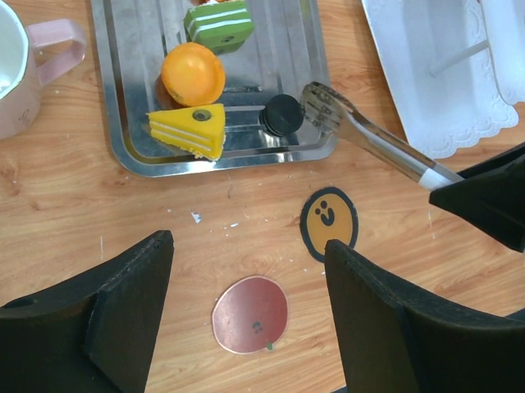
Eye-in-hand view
Q: Would a person carrying the matte red coaster at (251, 313) over to the ribbed tray at (134, 99) have to move it toward the right or the left side of the photo?
A: Left
Q: Is the dark round pastry at a distance of more than 500 millimetres from the gripper's fingertips, in a straight line? Return a boolean.
A: False
Q: If the robot picked up the ribbed tray at (134, 99), which way would it have to carry it in the image to reach the matte red coaster at (251, 313), down or up?
A: Down
